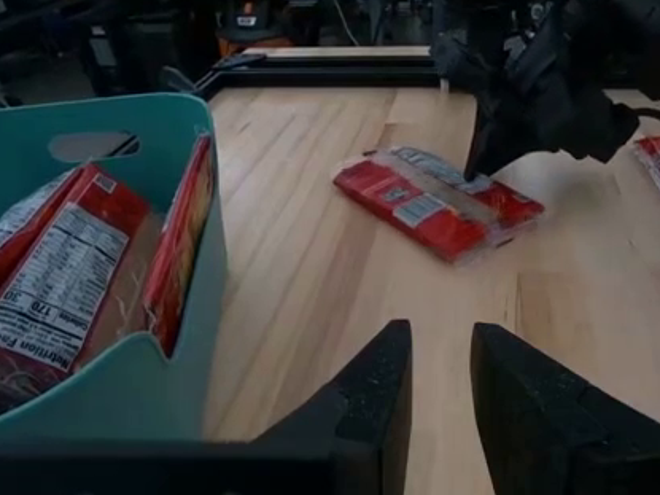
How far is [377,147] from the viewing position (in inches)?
21.63

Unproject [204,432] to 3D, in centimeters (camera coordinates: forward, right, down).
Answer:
(28.4, -6.6, 9.9)

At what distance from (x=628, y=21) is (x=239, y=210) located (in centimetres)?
33.3

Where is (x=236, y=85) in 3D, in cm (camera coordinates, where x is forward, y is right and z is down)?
(76.1, -13.0, -23.0)

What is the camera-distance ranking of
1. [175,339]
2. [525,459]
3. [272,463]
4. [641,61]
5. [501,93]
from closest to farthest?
1. [272,463]
2. [525,459]
3. [175,339]
4. [641,61]
5. [501,93]

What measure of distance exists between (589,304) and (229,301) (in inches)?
9.64

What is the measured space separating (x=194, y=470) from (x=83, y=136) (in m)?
0.401

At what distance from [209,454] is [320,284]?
13.38 inches

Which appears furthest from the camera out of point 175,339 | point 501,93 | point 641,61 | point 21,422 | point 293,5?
point 293,5

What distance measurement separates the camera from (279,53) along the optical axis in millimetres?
833

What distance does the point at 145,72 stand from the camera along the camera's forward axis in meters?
3.412

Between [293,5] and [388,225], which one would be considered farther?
[293,5]

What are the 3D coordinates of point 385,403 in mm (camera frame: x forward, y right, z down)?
(68, 7, 21)

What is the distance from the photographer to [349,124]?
1.988ft

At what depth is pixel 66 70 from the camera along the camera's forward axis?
13.247 feet

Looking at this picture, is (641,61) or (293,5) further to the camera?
(293,5)

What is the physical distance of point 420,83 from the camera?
2.265 feet

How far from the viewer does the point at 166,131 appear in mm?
383

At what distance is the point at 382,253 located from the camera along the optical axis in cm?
39.4

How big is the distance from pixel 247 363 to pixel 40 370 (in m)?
0.111

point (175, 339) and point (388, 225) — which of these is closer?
point (175, 339)

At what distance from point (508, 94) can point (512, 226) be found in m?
0.100

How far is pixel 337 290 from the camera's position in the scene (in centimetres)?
36.5
